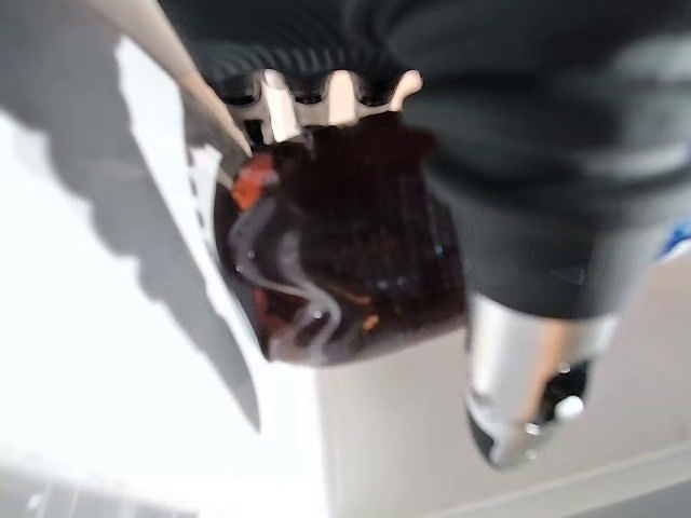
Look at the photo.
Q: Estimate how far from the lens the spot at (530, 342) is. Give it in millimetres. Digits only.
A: 67
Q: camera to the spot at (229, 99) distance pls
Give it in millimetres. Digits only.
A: 109
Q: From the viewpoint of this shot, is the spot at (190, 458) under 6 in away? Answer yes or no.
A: yes
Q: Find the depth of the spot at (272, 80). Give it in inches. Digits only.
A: 4.5
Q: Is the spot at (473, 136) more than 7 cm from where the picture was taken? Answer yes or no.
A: no
